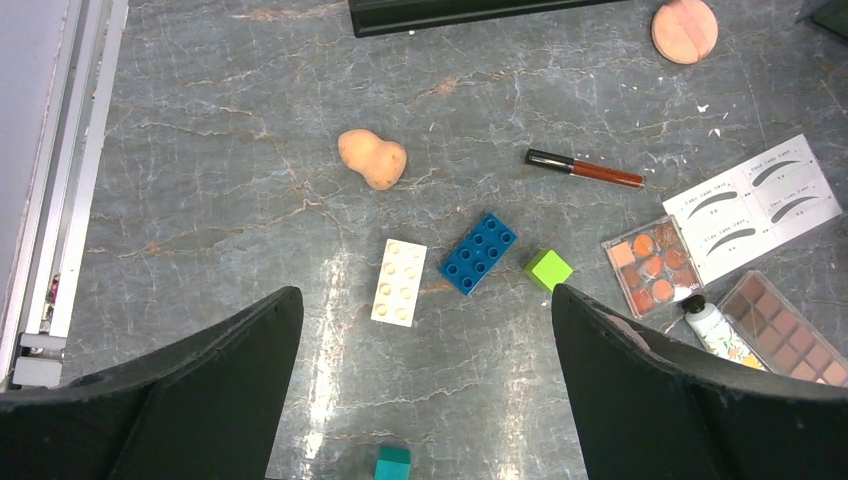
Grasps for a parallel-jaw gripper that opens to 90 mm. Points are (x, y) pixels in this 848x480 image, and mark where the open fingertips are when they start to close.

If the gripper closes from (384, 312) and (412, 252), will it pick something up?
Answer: No

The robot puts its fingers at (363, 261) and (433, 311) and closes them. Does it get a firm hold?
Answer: Yes

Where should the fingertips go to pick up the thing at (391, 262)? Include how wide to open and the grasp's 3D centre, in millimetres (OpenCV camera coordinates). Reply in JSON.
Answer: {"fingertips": [[366, 275], [430, 288]], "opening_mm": 53, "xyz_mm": [-26, 33, 347]}

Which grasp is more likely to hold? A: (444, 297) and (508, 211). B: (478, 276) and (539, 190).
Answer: A

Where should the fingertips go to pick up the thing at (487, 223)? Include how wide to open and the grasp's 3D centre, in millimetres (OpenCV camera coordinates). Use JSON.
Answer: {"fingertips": [[451, 232], [500, 275]], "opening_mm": 54, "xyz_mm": [37, 10, 355]}

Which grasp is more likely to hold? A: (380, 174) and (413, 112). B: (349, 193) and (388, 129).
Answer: B

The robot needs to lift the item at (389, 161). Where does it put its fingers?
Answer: [[353, 194], [386, 131]]

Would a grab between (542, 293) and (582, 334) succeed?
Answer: No

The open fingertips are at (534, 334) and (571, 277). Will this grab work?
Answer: No

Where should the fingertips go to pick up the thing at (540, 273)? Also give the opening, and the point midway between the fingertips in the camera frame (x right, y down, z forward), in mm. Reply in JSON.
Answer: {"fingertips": [[521, 250], [563, 289]], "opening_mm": 48, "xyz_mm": [92, 24, 356]}

